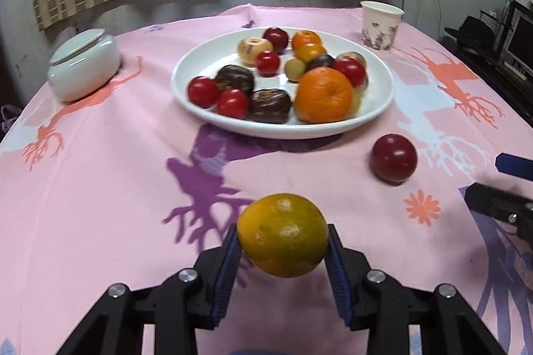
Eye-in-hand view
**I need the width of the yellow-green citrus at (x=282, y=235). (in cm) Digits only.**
3.8

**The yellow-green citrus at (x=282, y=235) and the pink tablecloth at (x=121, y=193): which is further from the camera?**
pink tablecloth

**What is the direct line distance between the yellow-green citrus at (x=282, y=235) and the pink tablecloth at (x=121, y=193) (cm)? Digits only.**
15.8

